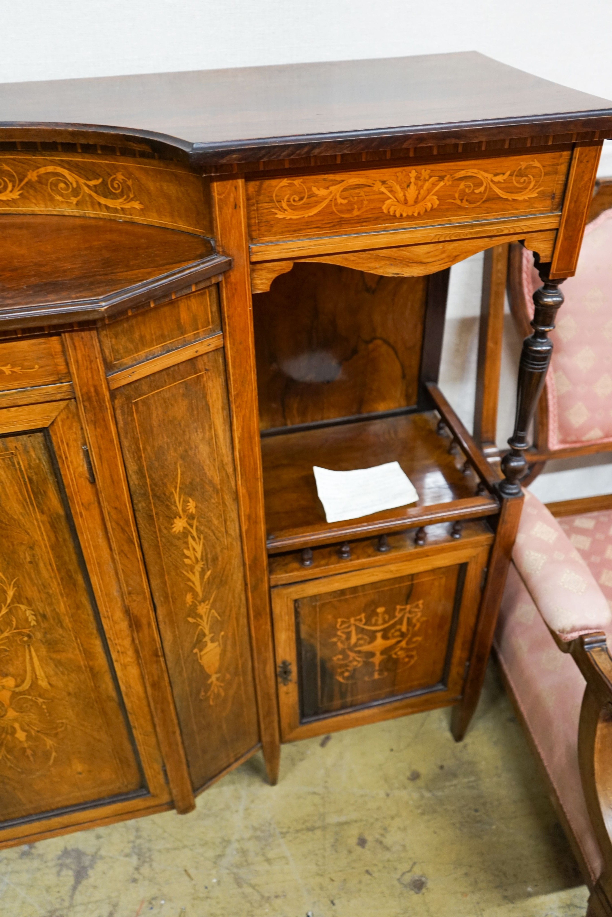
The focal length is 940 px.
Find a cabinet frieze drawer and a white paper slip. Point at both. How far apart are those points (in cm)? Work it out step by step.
Cabinet frieze drawer: pixel (406, 195), depth ≈ 112.6 cm
White paper slip: pixel (362, 491), depth ≈ 146.3 cm
Gap in the image plane ≈ 36.8 cm
Depth gap = 146.3 − 112.6 = 33.7 cm
Total distance = √(gap in the image plane² + depth gap²) = √(36.8² + 33.7²) = 49.9 cm
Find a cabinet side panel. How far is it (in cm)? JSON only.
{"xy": [195, 552], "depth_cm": 127.4}
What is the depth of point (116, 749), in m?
1.414
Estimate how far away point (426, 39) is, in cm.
140.6
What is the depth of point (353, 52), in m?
1.395
